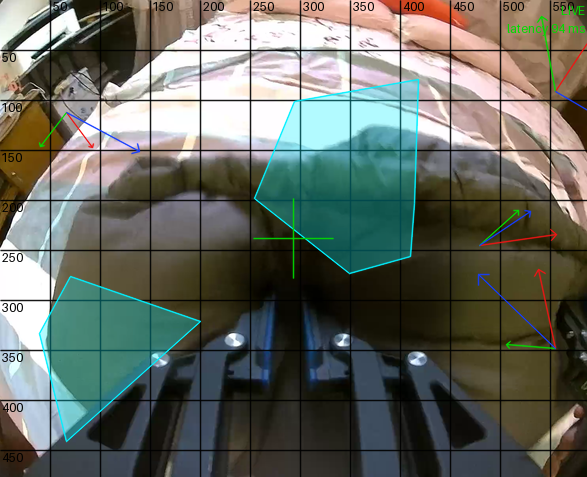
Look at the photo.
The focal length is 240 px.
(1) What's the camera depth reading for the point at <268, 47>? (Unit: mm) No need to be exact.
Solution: 441 millimeters
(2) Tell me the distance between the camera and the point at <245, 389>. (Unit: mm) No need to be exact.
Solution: 64 millimeters
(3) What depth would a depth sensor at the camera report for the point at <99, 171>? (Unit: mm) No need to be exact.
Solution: 276 millimeters
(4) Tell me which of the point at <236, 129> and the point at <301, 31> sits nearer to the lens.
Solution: the point at <236, 129>
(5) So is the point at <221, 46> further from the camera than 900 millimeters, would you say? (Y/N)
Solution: N
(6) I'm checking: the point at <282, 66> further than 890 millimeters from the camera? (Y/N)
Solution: N
